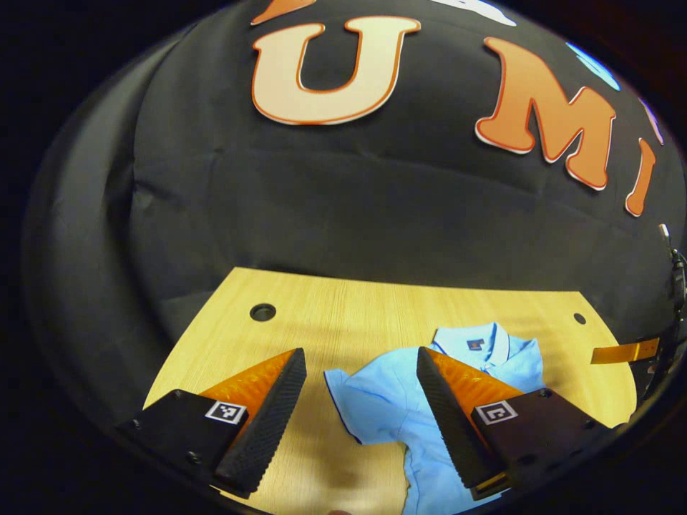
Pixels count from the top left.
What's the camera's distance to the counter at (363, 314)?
Roughly 45.1cm
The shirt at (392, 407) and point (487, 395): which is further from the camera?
The shirt at (392, 407)
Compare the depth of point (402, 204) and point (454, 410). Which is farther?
Point (402, 204)
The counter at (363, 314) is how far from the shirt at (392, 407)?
Roughly 22.5cm
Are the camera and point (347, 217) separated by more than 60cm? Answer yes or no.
No
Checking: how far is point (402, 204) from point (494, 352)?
Roughly 36.8cm
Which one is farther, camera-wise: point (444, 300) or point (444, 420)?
Point (444, 300)
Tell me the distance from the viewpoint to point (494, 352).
Roughly 32.9cm
